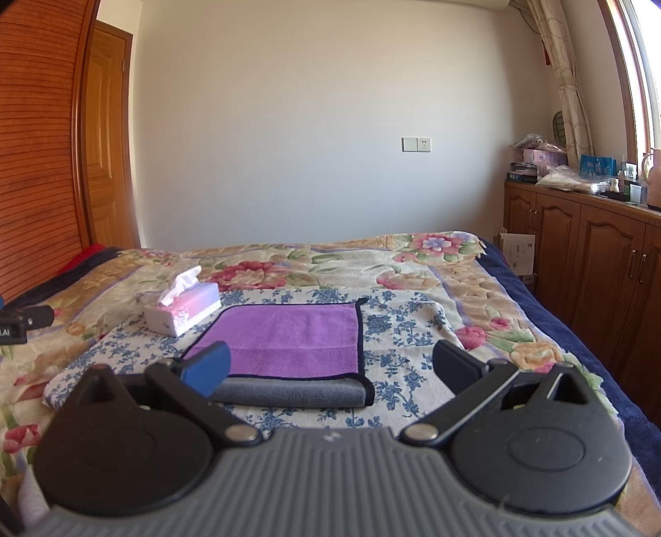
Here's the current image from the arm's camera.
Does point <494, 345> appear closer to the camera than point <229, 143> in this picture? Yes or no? Yes
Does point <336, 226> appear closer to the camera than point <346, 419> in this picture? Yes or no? No
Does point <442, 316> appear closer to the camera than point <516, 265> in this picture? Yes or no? Yes
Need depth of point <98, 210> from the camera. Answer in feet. 4.8 feet
